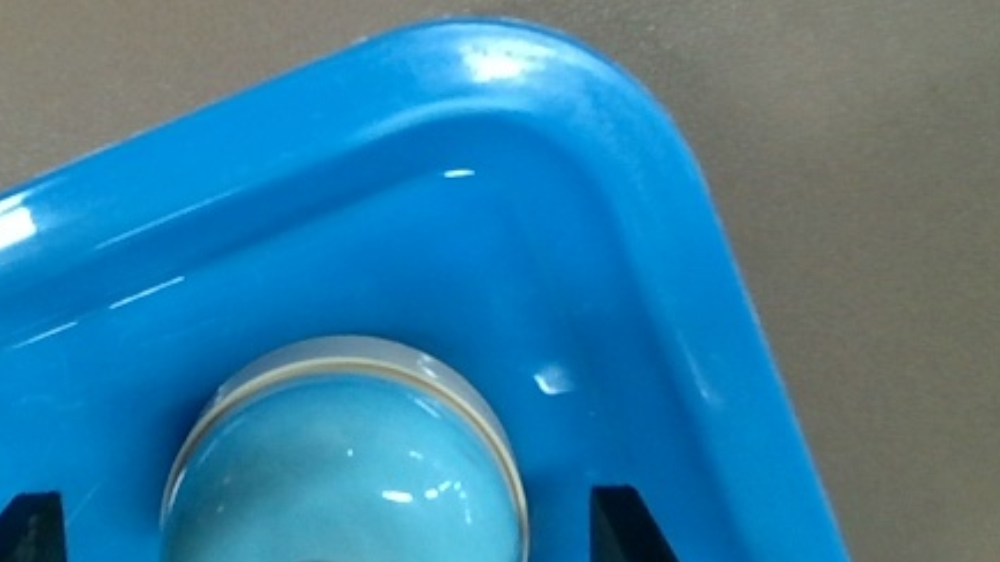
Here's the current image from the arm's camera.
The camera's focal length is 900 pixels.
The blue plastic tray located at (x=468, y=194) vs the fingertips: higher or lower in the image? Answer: Higher
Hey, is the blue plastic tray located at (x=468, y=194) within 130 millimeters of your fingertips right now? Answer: Yes
